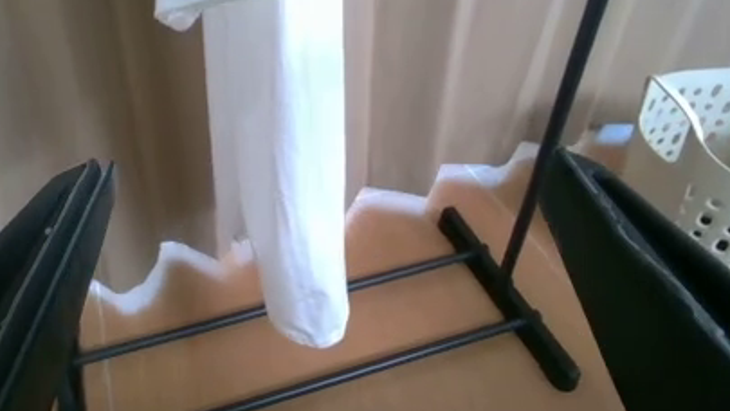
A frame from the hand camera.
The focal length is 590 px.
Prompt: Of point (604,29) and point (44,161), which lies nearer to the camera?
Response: point (44,161)

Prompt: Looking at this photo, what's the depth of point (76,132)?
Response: approx. 846 mm

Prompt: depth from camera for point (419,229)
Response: approx. 1251 mm

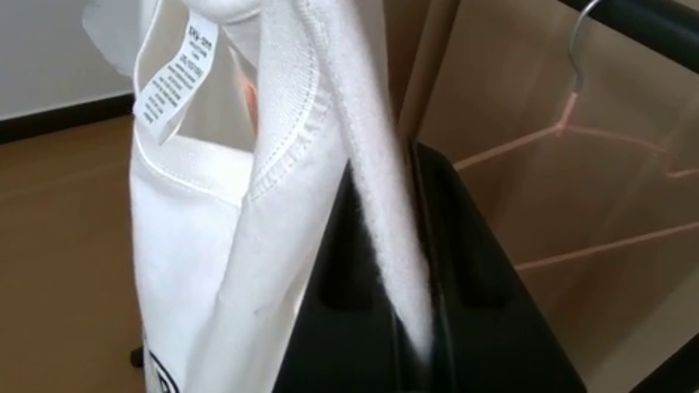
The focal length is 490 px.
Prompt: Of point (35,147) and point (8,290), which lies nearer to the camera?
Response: point (8,290)

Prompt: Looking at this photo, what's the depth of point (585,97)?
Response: approx. 549 mm

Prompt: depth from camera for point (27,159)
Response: approx. 1630 mm

